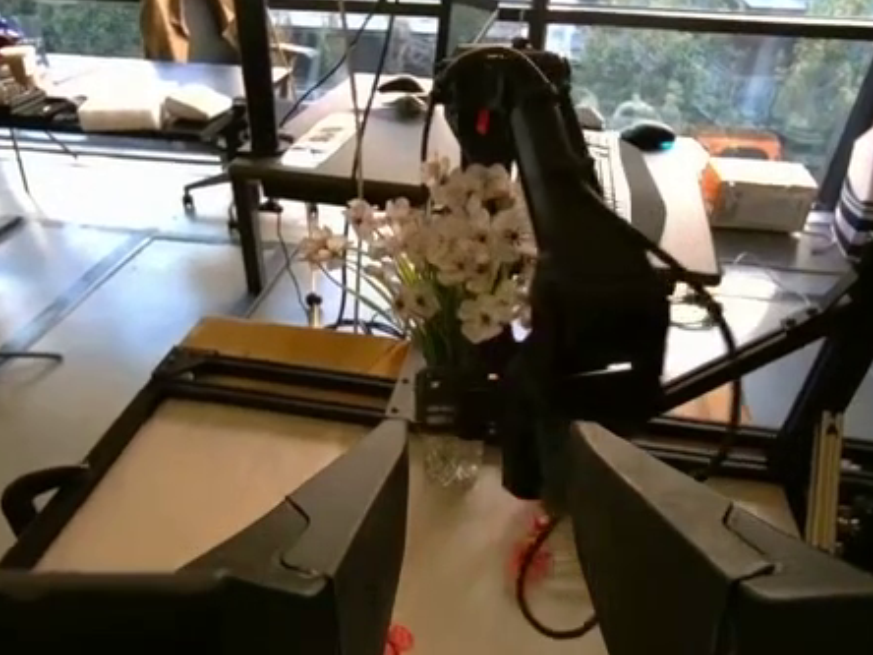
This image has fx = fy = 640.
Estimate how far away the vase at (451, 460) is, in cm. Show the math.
Physical size ≈ 5.9 cm
Endpoints: (425, 460), (480, 460)
Apparent size = 480 − 425 = 55 px
Distance from the camera = focal length × physical size ÷ apparent size = 640 × 5.9 ÷ 55 = 68.7 cm
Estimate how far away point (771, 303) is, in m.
2.691
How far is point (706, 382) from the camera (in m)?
0.636
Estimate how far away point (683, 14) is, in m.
3.087
